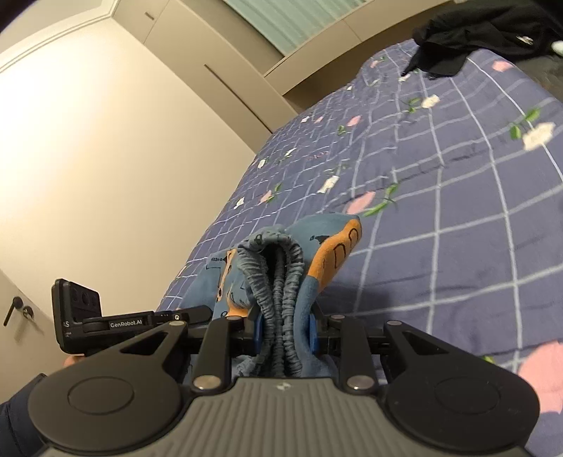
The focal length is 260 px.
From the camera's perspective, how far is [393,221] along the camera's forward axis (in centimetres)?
24.9

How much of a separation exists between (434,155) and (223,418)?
1.085 feet

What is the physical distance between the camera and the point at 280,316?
0.397 feet

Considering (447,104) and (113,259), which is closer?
(447,104)

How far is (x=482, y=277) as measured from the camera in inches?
5.62

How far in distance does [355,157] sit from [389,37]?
1374mm

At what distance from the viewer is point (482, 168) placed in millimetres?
201

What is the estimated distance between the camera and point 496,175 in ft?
0.600

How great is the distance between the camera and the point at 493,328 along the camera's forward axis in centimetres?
11.8

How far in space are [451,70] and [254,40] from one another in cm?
178.9

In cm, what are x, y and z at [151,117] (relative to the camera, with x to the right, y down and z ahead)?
(-92.0, -86.9, 147.3)

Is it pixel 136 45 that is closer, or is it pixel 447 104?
pixel 447 104

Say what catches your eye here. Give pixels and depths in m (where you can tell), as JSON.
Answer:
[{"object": "bed", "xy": [469, 152], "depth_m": 0.228}, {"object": "handle", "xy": [15, 304]}, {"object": "pants", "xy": [334, 242], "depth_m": 0.127}]

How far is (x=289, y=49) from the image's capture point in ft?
5.460

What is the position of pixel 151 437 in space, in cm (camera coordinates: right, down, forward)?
(-2.6, 3.8, 3.5)

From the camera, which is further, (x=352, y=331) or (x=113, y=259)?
(x=113, y=259)

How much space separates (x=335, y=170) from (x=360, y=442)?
1.520 ft

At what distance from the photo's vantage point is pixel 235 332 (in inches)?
3.70
